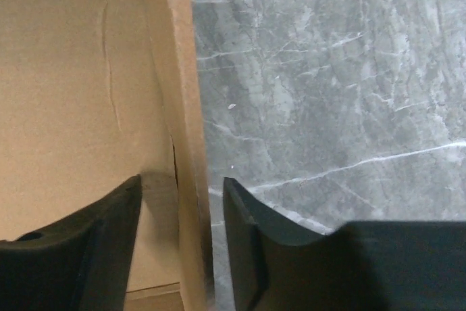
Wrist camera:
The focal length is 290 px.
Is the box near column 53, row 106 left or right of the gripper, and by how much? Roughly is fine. 6 centimetres left
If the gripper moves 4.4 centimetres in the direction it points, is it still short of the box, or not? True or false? false
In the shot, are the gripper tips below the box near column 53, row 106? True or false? true
